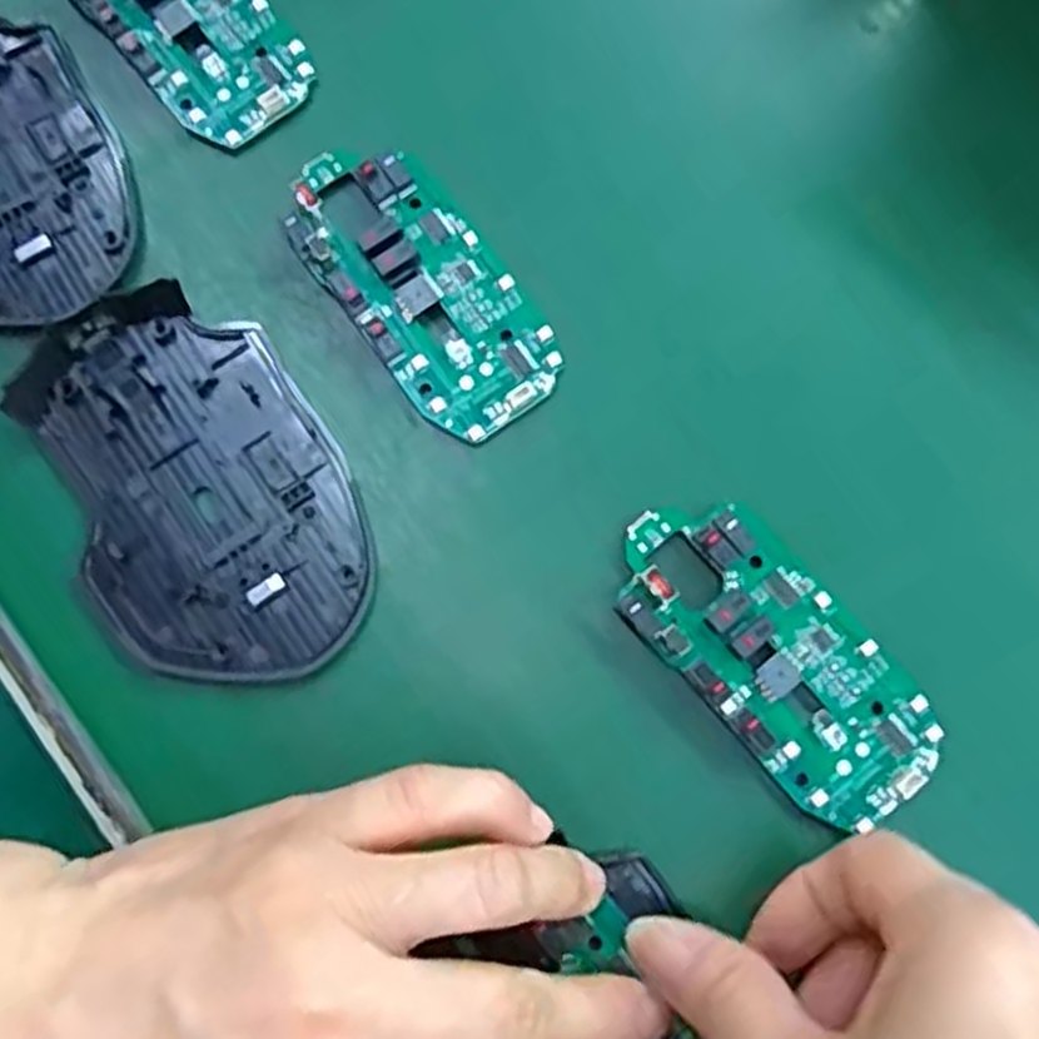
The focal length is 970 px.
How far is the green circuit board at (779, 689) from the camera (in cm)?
25.7
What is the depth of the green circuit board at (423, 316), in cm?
28.0
